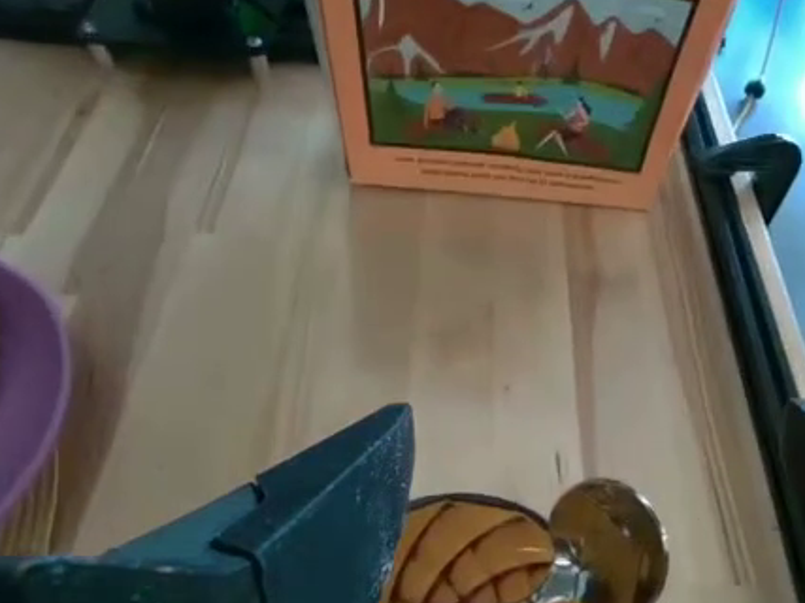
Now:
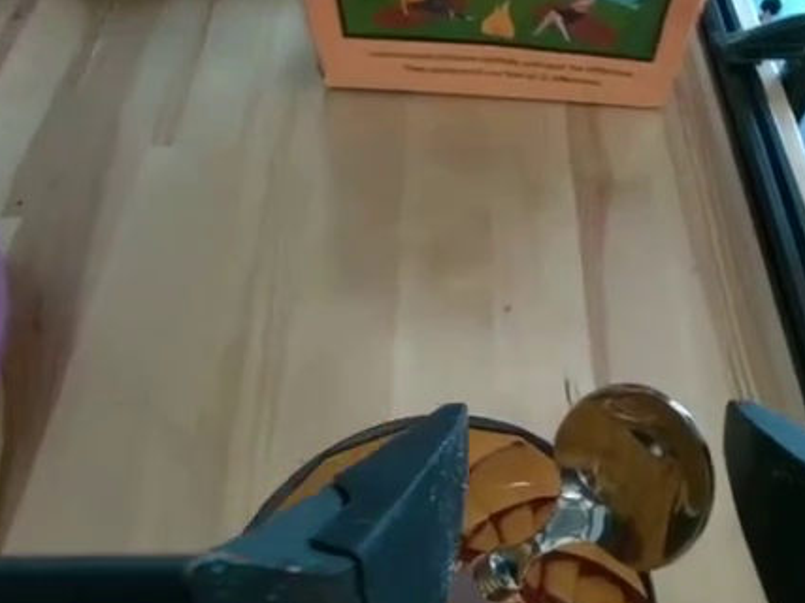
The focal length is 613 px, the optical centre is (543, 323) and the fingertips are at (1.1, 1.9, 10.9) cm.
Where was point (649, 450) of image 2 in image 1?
[621, 531]
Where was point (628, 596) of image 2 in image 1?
out of view
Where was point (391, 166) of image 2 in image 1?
[407, 256]
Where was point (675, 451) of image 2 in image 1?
[639, 533]
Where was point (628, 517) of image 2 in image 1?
[606, 581]
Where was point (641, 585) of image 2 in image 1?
out of view
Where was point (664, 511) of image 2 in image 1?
[632, 578]
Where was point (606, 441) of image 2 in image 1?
[590, 522]
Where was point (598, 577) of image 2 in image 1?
out of view
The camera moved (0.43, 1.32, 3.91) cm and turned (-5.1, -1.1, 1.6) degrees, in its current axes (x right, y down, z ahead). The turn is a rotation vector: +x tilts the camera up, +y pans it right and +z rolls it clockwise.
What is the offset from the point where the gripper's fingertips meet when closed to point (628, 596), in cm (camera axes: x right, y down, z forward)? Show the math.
Same point in image 1: out of view, so can't triangulate
Depth by eye ≈ 12.9 cm
Right of the camera = (x - centre x) · depth / focal length = (628 - 543) · 12.9 / 613 = 1.8 cm
Down from the camera = (y - centre y) · depth / focal length = (596 - 323) · 12.9 / 613 = 5.7 cm
Offset = (right, down, depth) - fingertips = (1.8, 5.7, 12.9) - (1.1, 1.9, 10.9) = (0.7, 3.8, 2.0) cm
Between the fingers? no
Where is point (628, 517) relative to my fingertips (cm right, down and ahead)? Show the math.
Same point in image 1: (606, 581)
Lens distortion: small
Corrected for the turn = (606, 581) rotated by (5.1, 1.1, -1.6) degrees = (622, 517)
Shift in x = 622 - 628 = -6 px, too small to triangulate
Depth by eye ≈ 11.2 cm
Right of the camera = (x - centre x) · depth / focal length = (628 - 543) · 11.2 / 613 = 1.6 cm
Down from the camera = (y - centre y) · depth / focal length = (517 - 323) · 11.2 / 613 = 3.5 cm
Offset = (right, down, depth) - fingertips = (1.6, 3.5, 11.2) - (1.1, 1.9, 10.9) = (0.5, 1.6, 0.3) cm
Between the fingers? maybe
